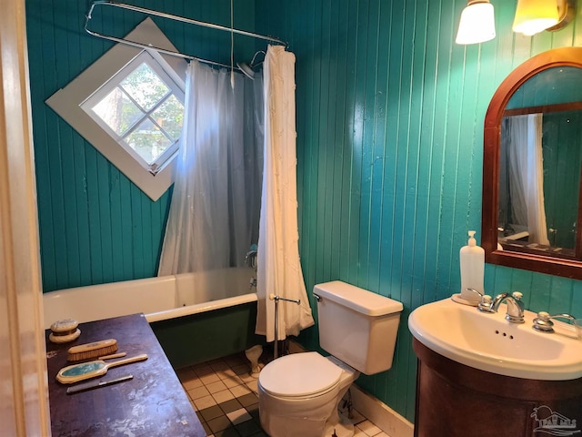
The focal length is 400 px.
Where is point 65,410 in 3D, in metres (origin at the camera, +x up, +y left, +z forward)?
(-0.58, 0.68, 1.19)

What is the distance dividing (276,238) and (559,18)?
184 centimetres

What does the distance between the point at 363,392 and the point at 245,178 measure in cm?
180

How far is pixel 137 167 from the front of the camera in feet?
9.90

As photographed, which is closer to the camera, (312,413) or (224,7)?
(312,413)

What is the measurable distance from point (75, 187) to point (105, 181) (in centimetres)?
20

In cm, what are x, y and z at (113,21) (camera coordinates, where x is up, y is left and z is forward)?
(142, 129, 286)

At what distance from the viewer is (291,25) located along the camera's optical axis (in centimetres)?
288

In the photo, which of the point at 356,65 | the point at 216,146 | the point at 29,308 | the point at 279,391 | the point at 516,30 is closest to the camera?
the point at 29,308

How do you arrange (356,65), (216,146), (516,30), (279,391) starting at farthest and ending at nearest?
(216,146)
(356,65)
(279,391)
(516,30)

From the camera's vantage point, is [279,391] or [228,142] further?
[228,142]

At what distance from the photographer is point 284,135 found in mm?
2639

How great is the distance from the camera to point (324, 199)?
2654 millimetres

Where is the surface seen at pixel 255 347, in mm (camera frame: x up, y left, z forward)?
(-908, 247, 2793)

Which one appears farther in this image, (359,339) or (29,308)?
(359,339)

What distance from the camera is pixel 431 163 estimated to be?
194 cm

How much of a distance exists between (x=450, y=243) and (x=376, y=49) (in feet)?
3.74

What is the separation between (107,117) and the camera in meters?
3.03

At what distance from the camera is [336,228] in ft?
8.41

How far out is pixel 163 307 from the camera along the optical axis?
3.04 metres

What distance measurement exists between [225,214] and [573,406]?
2495 mm

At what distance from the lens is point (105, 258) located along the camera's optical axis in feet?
9.72

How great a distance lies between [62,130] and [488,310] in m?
2.84
